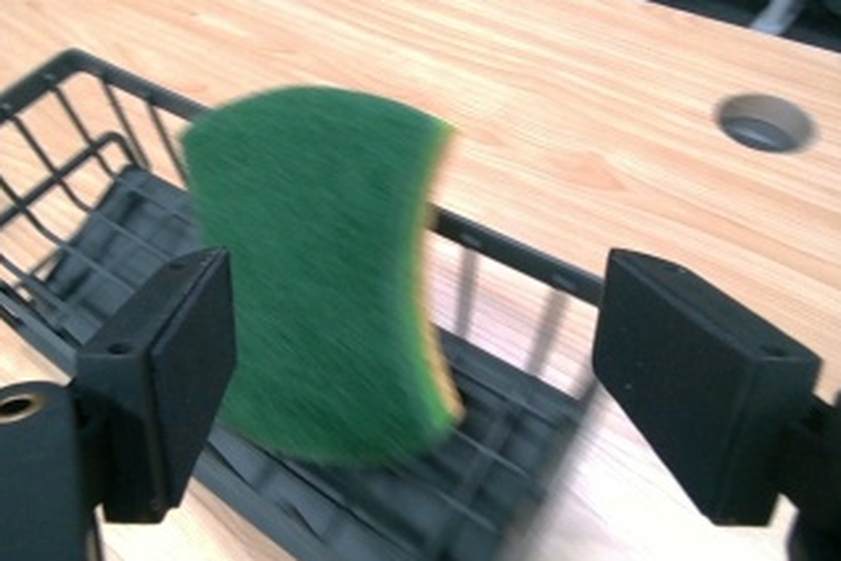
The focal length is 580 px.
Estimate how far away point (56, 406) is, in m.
0.064
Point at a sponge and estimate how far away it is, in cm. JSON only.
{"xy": [326, 265], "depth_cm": 14.9}
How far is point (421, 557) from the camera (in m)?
0.179
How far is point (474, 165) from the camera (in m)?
0.314
